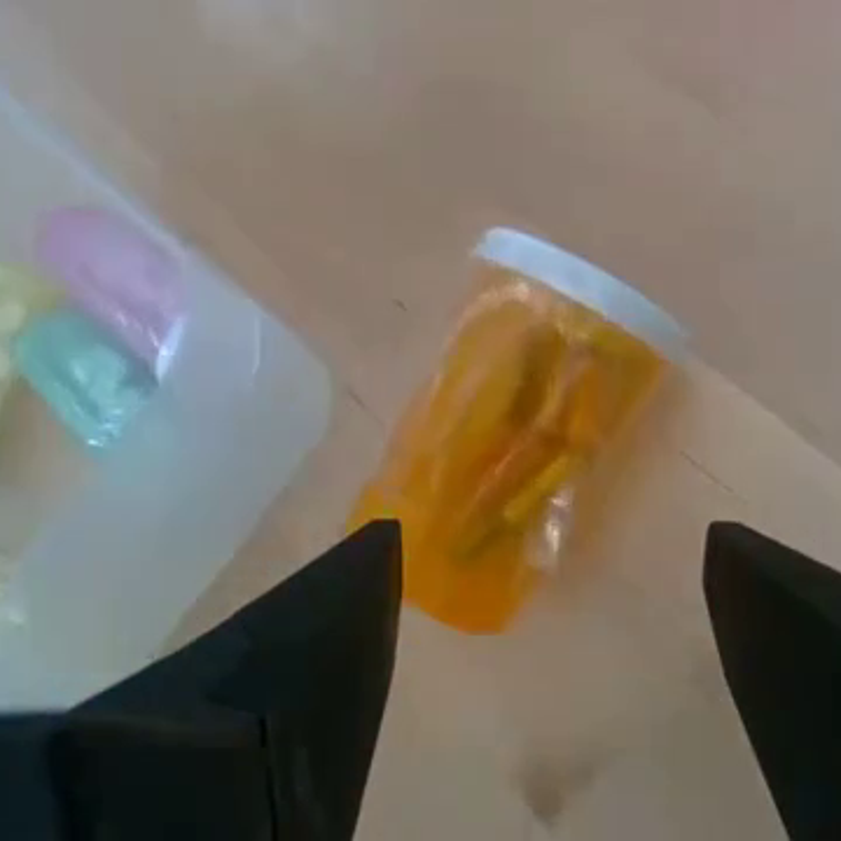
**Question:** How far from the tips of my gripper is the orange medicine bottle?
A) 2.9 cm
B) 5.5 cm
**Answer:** A)

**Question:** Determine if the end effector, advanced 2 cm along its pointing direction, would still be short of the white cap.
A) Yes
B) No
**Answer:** A)

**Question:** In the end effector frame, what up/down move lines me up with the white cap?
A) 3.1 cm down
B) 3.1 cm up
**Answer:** B)

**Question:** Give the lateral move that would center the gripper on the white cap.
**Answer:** 0.4 cm right

